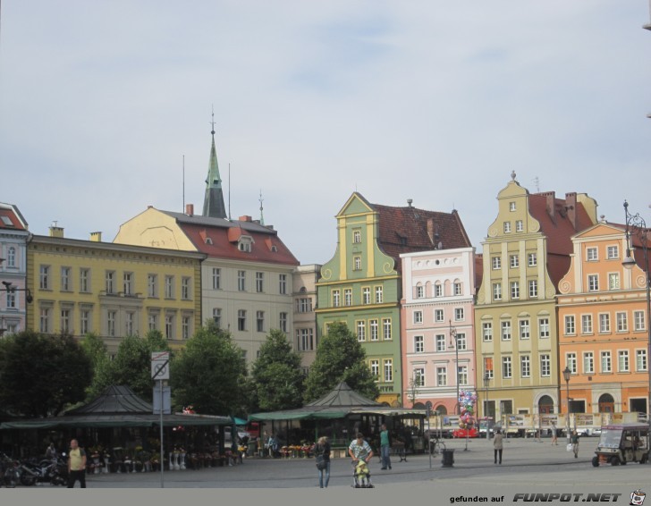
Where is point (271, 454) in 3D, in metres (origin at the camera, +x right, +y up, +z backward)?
(-2.80, -10.45, -72.44)

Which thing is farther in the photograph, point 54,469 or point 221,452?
point 221,452

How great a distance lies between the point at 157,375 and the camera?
3634cm

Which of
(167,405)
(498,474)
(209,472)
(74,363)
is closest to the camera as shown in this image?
(167,405)

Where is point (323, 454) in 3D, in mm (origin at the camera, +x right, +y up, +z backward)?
(-64, -5753, -39875)

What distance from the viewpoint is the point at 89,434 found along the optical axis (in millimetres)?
58875

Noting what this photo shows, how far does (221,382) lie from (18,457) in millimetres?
18074

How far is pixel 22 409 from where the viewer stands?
6419 centimetres

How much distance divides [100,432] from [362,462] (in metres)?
23.7

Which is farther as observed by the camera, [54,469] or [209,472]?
[209,472]

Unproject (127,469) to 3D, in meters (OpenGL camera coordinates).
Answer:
(-8.06, -8.82, -56.84)

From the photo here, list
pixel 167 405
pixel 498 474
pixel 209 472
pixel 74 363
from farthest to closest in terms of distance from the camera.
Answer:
pixel 74 363 > pixel 209 472 > pixel 498 474 > pixel 167 405

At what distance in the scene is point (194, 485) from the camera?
43.9m

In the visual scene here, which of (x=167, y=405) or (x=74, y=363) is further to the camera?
(x=74, y=363)

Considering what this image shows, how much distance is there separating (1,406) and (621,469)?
3072 centimetres

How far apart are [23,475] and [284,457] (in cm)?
2708

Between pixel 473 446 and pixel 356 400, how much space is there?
12998mm

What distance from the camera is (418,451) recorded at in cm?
6975

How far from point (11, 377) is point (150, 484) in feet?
69.0

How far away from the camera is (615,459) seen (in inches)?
1956

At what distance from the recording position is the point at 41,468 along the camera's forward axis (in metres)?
46.9

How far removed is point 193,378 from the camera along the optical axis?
244 ft

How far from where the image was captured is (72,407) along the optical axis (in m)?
69.4
